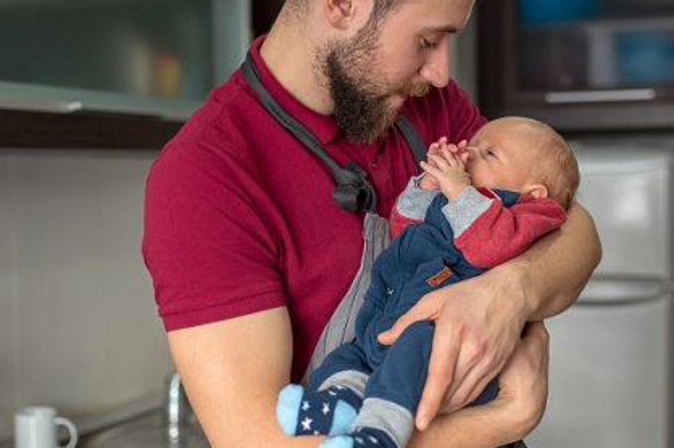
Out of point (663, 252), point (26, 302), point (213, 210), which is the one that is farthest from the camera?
point (663, 252)

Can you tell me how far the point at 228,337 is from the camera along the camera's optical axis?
3.90 feet

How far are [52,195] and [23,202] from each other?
0.10 m

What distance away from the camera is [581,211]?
58.2 inches

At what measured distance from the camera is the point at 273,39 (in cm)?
144

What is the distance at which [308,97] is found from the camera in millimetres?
1412

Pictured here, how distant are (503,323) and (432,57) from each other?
0.35 m

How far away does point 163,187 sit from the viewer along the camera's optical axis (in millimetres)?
1235

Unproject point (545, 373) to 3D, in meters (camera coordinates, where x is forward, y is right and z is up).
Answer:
(1.32, 0.25, -0.18)

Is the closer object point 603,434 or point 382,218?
point 382,218

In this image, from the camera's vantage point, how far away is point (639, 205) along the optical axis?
11.4 ft

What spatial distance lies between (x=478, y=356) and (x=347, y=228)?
0.24m

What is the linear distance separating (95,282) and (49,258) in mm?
192

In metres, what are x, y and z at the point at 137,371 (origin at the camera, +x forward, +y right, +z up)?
(2.87, -0.51, -0.38)

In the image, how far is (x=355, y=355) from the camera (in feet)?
4.25

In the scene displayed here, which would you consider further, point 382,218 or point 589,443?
point 589,443

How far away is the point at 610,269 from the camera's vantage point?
138 inches

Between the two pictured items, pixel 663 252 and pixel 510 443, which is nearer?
pixel 510 443

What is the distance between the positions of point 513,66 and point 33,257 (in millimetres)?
2041

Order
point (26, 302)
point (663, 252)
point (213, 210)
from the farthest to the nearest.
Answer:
point (663, 252)
point (26, 302)
point (213, 210)

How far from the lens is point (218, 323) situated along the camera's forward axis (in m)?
1.19

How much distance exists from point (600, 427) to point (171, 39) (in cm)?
190

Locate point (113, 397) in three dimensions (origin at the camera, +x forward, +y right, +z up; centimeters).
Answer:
(278, -55, -43)
